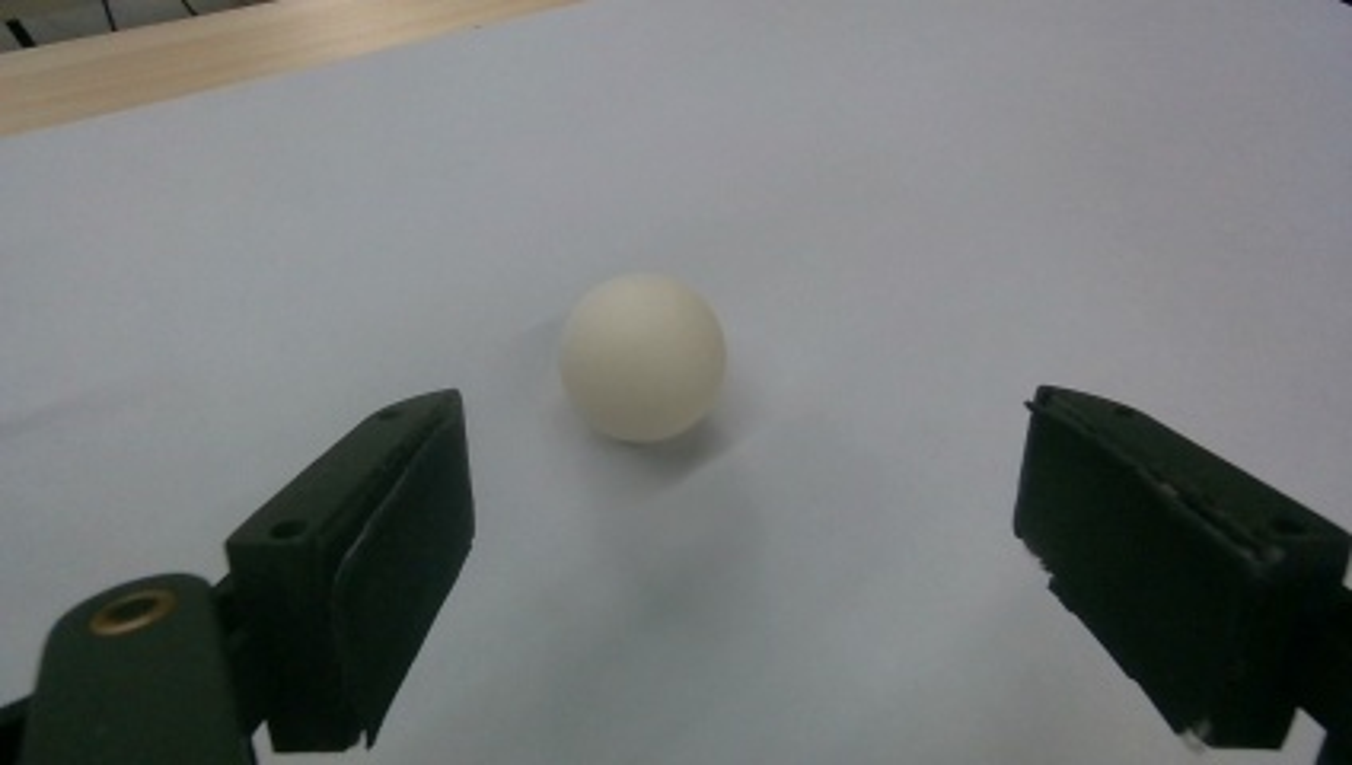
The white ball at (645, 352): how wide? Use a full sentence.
A gripper closing on the white ball at (645, 352) needs an opening of about 3.7 cm.
